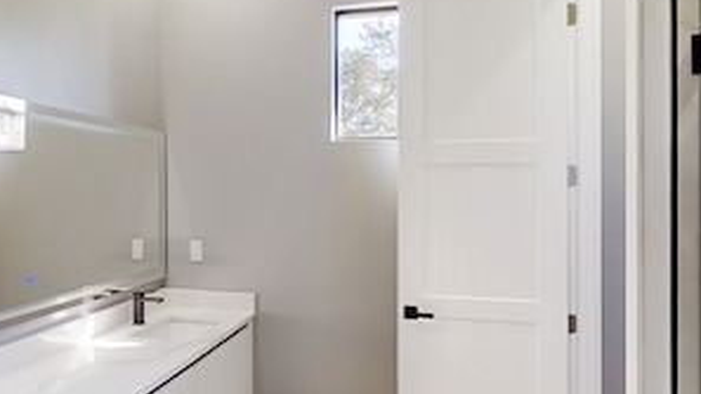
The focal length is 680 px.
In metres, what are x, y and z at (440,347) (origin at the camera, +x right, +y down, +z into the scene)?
(0.40, 0.70, 3.08)

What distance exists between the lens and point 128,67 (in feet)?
10.9

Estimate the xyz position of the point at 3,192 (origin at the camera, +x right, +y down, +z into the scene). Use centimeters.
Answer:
(-120, -1, 228)

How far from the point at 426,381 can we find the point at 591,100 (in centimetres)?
142

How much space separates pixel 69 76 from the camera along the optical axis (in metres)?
2.80

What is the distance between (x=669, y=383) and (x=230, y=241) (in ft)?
7.56

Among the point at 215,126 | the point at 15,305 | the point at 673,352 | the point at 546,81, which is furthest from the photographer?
the point at 215,126

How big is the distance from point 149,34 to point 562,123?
6.85 feet

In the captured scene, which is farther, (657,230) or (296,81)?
(296,81)

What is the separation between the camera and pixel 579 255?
300 cm

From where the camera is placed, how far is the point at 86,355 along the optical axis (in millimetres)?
2569

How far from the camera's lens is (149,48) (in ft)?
11.7

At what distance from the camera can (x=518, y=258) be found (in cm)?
302

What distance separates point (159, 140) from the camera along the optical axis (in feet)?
11.7

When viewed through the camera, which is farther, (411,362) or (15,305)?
(411,362)

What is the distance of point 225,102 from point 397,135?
0.94 metres

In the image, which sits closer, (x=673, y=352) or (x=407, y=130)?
(x=673, y=352)

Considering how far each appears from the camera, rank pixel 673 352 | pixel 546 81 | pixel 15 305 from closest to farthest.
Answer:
pixel 673 352 < pixel 15 305 < pixel 546 81

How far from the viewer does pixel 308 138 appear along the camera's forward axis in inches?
138

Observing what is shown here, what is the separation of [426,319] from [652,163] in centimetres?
142

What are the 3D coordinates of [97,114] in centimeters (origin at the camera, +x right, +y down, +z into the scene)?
(-114, -36, 302)

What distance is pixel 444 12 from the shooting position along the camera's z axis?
3.19 meters

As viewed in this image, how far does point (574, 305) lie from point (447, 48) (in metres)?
1.26
